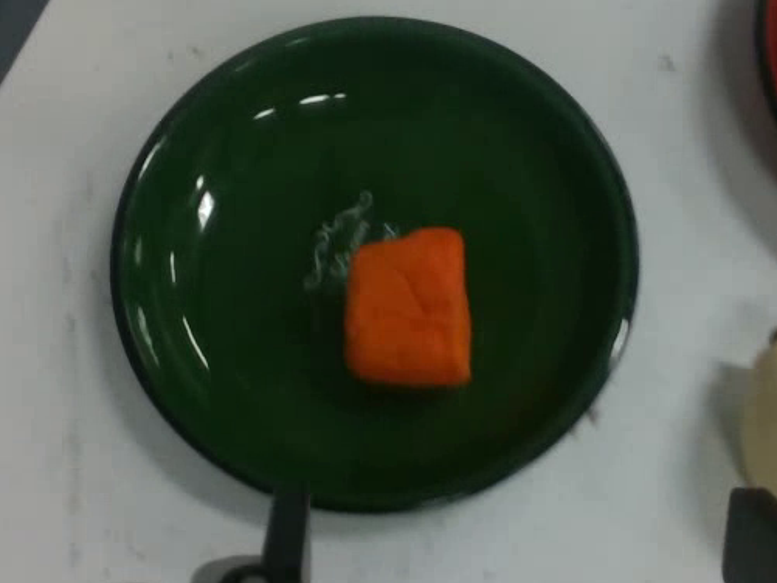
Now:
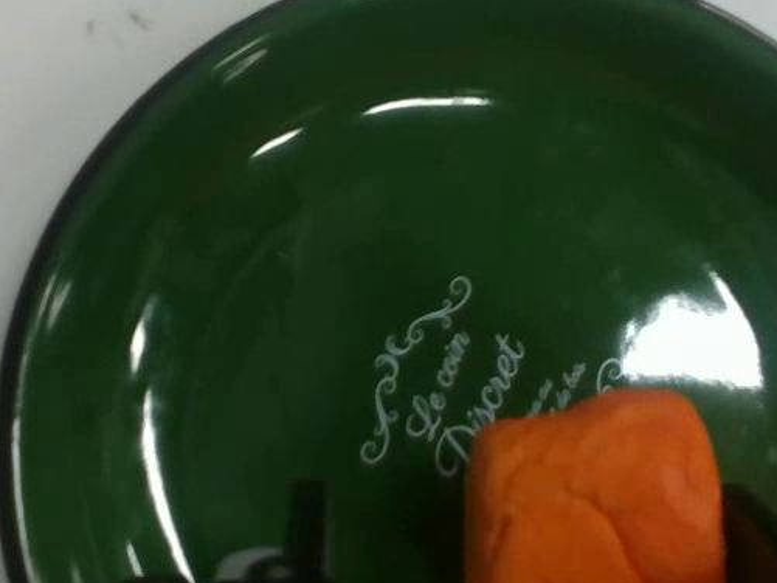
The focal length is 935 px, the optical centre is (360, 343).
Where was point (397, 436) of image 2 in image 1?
[325, 273]
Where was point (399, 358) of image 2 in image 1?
[329, 233]
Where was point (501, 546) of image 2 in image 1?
[356, 295]
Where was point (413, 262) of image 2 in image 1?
[340, 182]
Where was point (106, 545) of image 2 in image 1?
[164, 315]
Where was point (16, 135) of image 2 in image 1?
[126, 112]
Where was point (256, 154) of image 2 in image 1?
[255, 121]
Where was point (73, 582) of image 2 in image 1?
[147, 326]
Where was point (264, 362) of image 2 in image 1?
[254, 232]
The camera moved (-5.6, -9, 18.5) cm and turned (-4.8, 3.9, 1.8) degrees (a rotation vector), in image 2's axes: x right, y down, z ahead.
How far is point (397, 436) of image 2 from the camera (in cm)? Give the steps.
Match in image 1: (325, 273)
Lens distortion: small
Without the rotation = (325, 273) rotated by (4.8, -3.9, -1.8) degrees = (257, 195)
Parallax in y = 195 - 436 = -241 px
Pixels from centre = 195 - 343 = -148 px
Depth = (focal length * move down - pixels from centre * move ahead) / parallax = (935 * (-9) - (-148) * 18.5) / (-241) = (-8415 - (-2738)) / (-241) = -5677 / (-241) = 23.6 cm
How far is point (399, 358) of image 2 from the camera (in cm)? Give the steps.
Match in image 1: (329, 233)
Lens distortion: small
Without the rotation = (329, 233) rotated by (4.8, -3.9, -1.8) degrees = (259, 154)
Parallax in y = 154 - 358 = -204 px
Pixels from centre = 154 - 343 = -189 px
Depth = (focal length * move down - pixels from centre * move ahead) / parallax = (935 * (-9) - (-189) * 18.5) / (-204) = (-8415 - (-3496.5)) / (-204) = -4918.5 / (-204) = 24.1 cm
